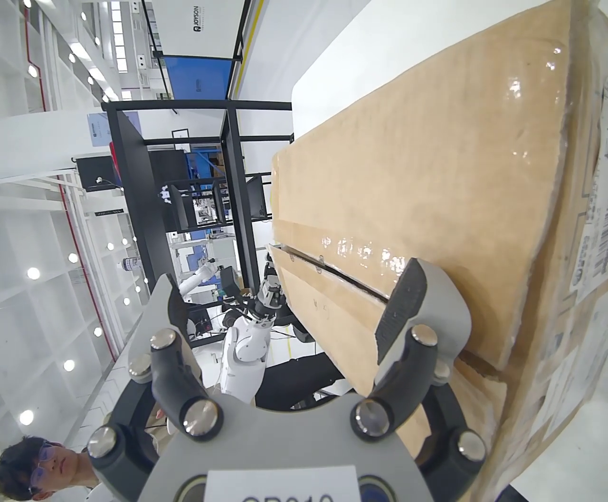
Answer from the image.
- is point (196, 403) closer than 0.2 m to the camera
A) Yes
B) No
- A) Yes
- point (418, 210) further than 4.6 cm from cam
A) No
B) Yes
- B) Yes
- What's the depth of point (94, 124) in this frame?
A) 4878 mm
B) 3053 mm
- B) 3053 mm
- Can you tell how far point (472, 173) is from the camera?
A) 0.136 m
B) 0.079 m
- B) 0.079 m
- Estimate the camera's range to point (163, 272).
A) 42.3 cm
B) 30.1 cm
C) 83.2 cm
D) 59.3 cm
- C) 83.2 cm
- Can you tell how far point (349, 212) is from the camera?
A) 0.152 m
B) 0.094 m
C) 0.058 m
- A) 0.152 m
